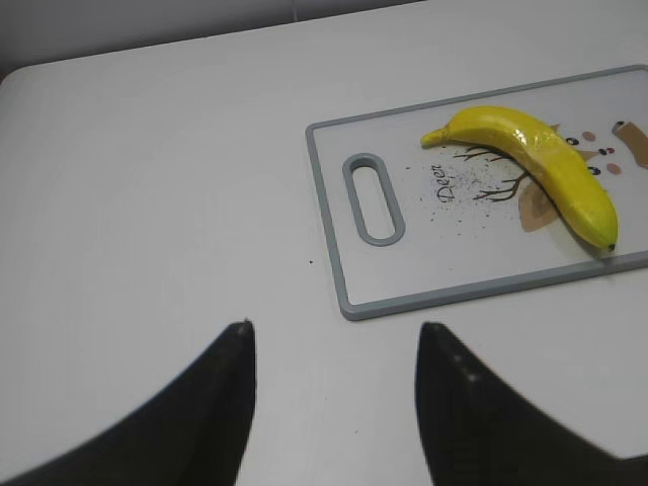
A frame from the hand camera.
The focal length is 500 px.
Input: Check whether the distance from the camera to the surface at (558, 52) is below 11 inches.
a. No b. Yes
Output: a
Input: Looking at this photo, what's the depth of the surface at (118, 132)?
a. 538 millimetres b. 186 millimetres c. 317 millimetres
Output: a
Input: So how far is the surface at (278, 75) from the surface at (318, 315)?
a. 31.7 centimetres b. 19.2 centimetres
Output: a
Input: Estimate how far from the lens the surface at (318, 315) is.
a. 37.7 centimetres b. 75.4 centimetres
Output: a
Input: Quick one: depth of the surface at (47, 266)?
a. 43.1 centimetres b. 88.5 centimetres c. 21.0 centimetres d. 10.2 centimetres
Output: a
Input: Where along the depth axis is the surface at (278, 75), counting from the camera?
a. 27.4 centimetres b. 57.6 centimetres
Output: b
